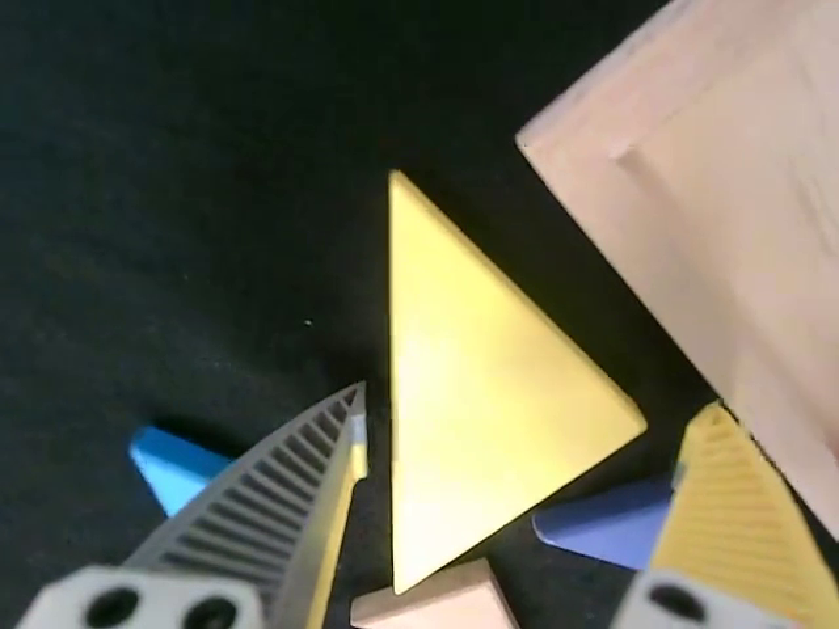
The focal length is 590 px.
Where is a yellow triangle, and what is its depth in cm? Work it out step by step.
Position in the image: (472, 380)
Opposite edges: (391, 381), (609, 378)
Apparent size = √((609 − 391)² + (381 − 378)²) = 218 px
Physical size ≈ 4.0 cm
Depth = focal length × physical size / apparent size = 590 × 4.0 / 218 = 10.8 cm
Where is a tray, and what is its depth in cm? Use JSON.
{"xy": [590, 110], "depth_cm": 8.6}
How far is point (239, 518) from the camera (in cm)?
8.8
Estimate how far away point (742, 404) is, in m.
0.113
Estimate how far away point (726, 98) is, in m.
0.087
